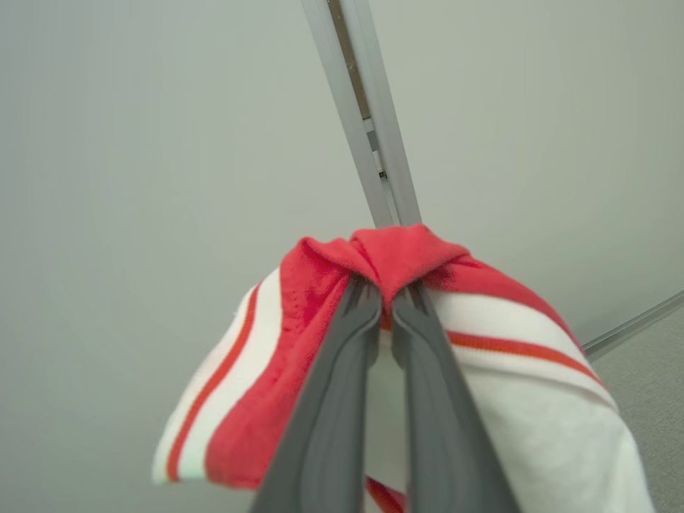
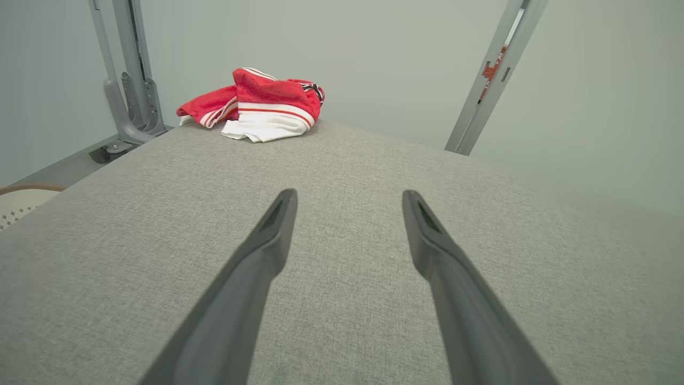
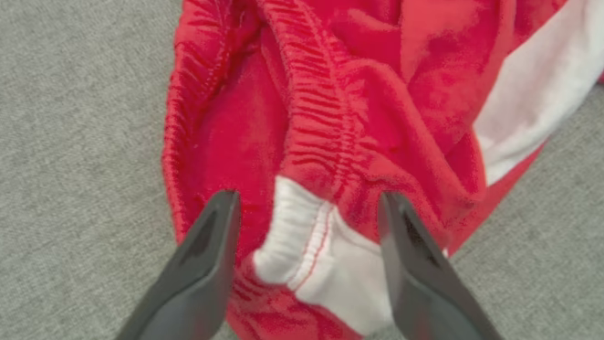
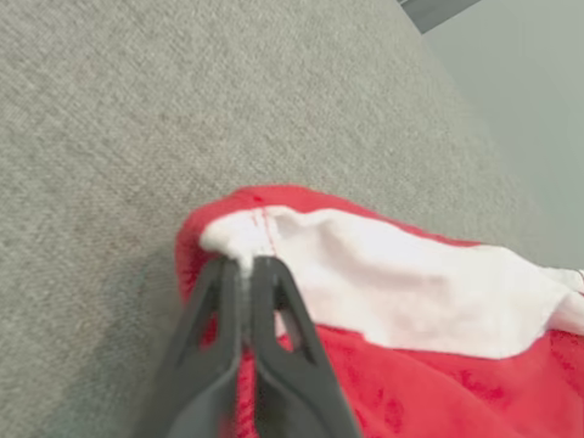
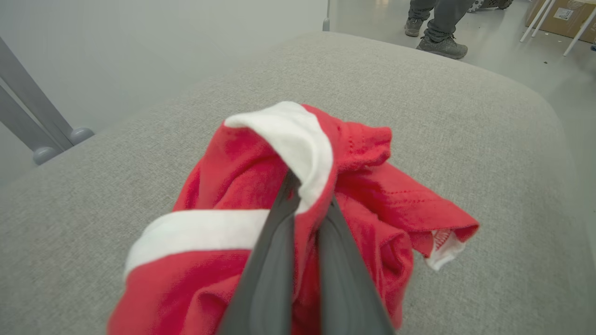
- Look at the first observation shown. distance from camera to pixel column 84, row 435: 62.2cm
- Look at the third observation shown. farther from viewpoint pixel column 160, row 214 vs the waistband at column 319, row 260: Pixel column 160, row 214
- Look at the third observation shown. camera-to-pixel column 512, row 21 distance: 12.3cm
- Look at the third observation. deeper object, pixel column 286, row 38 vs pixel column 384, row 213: Pixel column 286, row 38
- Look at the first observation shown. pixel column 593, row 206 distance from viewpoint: 61.8cm
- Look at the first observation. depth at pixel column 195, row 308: 56.1cm
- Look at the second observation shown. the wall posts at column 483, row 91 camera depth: 67.7cm
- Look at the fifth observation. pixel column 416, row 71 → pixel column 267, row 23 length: 57.6cm
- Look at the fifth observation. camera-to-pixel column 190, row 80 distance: 60.3cm
